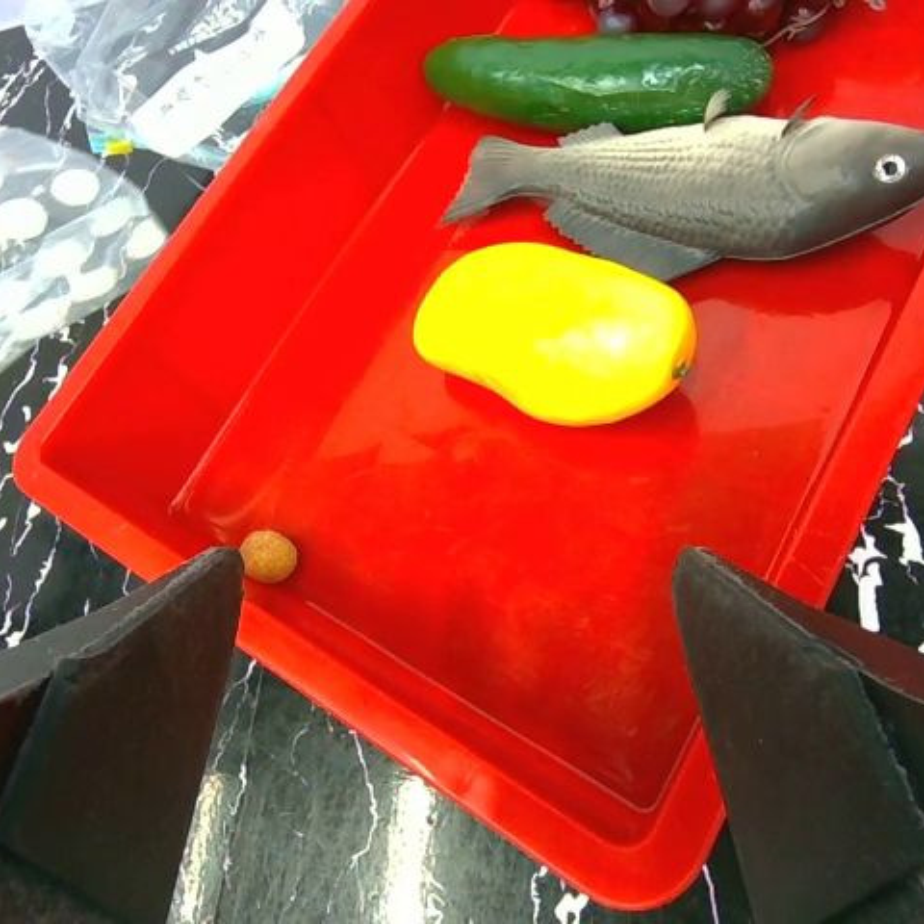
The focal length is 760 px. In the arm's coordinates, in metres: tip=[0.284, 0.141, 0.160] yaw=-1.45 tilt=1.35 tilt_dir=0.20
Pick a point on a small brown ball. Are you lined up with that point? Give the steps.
Small brown ball: pixel (270, 557)
Going straight down, the gripper lands at: (592, 694)
Offset right in the image ≈ -0.125 m
Offset up in the image ≈ 0.059 m
Image right, in the arm's axes = (cos(yaw), sin(yaw)) = (cos(-1.45), sin(-1.45)) = (0.121, -0.993)
Image up, in the arm's axes = (-sin(yaw), cos(yaw)) = (0.993, 0.121)
Move = offset right × image right + offset up × image up = -0.125 × (0.121, -0.993) + 0.059 × (0.993, 0.121) = (0.043, 0.131) m
Target = tip + move = (0.284, 0.141) + (0.043, 0.131) = (0.327, 0.272) m
Distance to move = √(0.043² + 0.131²) = 0.138 m
Lined up (within 0.02 m)? 0.138 ≥ 0.02, so no
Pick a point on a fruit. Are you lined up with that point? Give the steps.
Fruit: pixel (578, 337)
Going straight down, the gripper lands at: (592, 694)
Offset right in the image ≈ 0.015 m
Offset up in the image ≈ 0.115 m
Image right, in the arm's axes = (cos(yaw), sin(yaw)) = (cos(-1.45), sin(-1.45)) = (0.121, -0.993)
Image up, in the arm's axes = (-sin(yaw), cos(yaw)) = (0.993, 0.121)
Move = offset right × image right + offset up × image up = 0.015 × (0.121, -0.993) + 0.115 × (0.993, 0.121) = (0.116, -0.001) m
Target = tip + move = (0.284, 0.141) + (0.116, -0.001) = (0.400, 0.140) m
Distance to move = √(0.116² + (-0.001)²) = 0.116 m
Lined up (within 0.02 m)? 0.116 ≥ 0.02, so no
